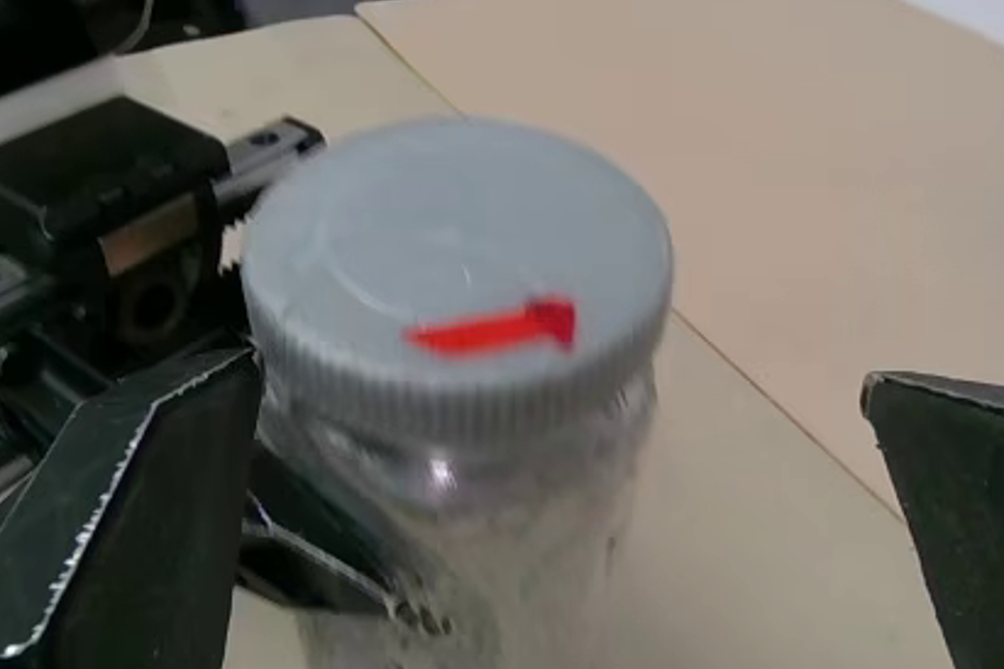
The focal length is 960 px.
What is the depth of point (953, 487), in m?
0.09
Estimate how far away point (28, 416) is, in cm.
15.3
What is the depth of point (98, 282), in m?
0.15
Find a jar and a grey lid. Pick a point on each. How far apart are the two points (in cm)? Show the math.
Jar: pixel (458, 279), depth ≈ 10.1 cm
Grey lid: pixel (431, 228), depth ≈ 10.9 cm
Offset across the image ≈ 0.7 cm
Depth offset = 10.9 − 10.1 = 0.8 cm
Straight-line distance = √(offset across the image² + depth offset²) = √(0.7² + 0.8²) = 1.1 cm
